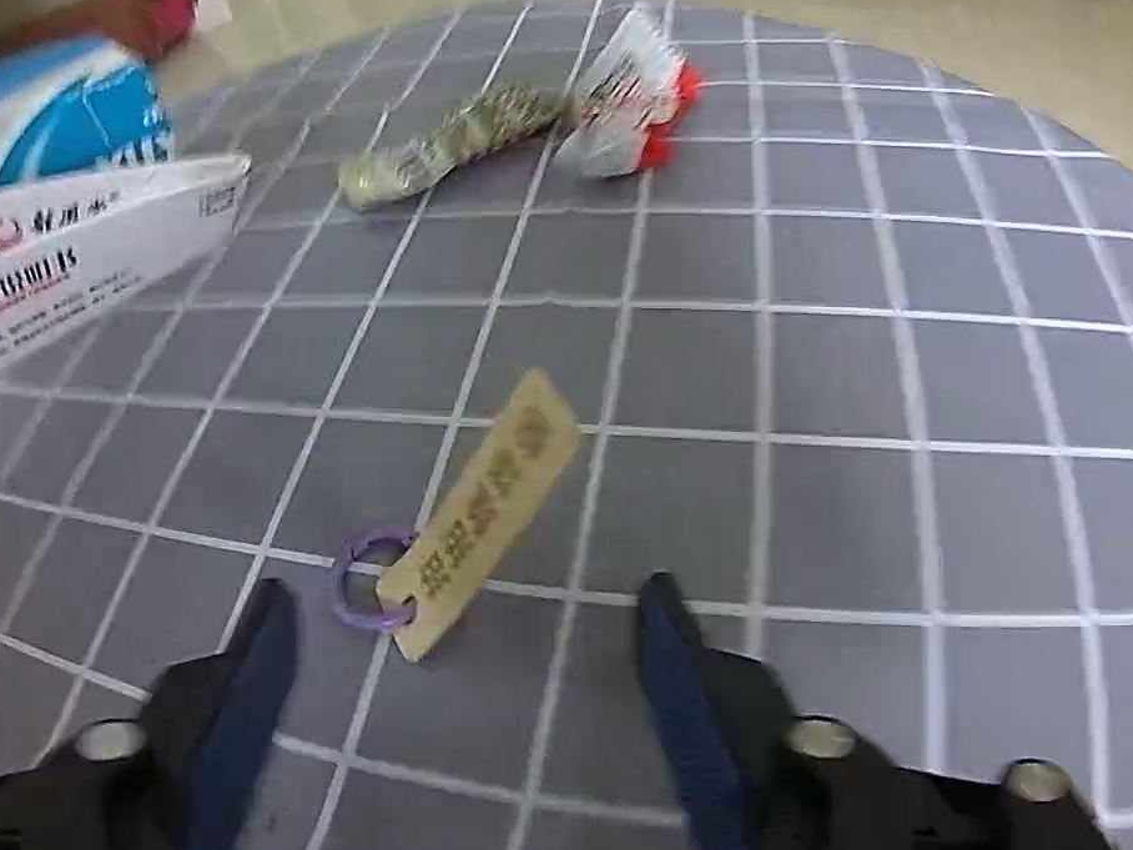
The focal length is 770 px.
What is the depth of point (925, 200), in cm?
17.5
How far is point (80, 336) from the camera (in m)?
0.226
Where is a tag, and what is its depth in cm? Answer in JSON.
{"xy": [488, 514], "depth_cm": 12.4}
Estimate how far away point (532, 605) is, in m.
0.131
